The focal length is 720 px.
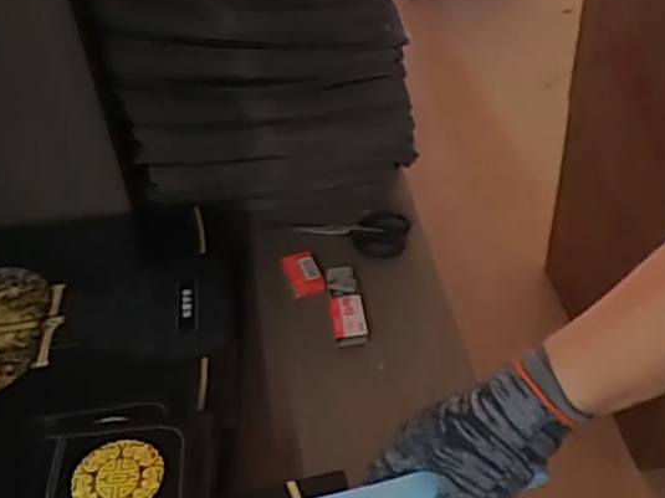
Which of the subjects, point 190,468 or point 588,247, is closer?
point 190,468

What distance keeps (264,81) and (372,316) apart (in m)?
0.25

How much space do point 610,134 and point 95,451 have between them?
125.8cm

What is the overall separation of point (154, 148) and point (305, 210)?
179mm

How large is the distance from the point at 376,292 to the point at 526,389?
0.964 ft

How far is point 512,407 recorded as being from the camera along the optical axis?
39.5 centimetres

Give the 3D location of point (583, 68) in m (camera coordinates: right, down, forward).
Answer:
(0.466, -0.334, 1.311)

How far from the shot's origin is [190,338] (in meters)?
0.60

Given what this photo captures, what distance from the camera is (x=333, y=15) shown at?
675 mm

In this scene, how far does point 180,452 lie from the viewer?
464 millimetres

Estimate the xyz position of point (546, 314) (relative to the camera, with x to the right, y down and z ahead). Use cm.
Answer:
(47.4, 14.6, 158.0)

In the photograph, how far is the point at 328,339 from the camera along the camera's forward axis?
2.119 ft

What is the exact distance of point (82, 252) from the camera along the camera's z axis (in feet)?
2.26

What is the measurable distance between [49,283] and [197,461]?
28.9cm

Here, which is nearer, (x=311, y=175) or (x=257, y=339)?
(x=257, y=339)

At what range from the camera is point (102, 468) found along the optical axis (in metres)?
0.46

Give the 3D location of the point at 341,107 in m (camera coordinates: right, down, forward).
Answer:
(0.009, -0.144, 0.726)

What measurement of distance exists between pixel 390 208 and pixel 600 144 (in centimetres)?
80.5

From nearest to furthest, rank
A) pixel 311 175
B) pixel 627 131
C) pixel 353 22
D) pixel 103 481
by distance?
pixel 103 481 → pixel 353 22 → pixel 311 175 → pixel 627 131

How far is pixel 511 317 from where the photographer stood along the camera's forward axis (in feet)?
5.13

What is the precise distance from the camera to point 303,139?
74.3cm

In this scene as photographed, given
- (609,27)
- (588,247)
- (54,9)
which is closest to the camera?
(54,9)

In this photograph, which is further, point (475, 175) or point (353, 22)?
point (475, 175)
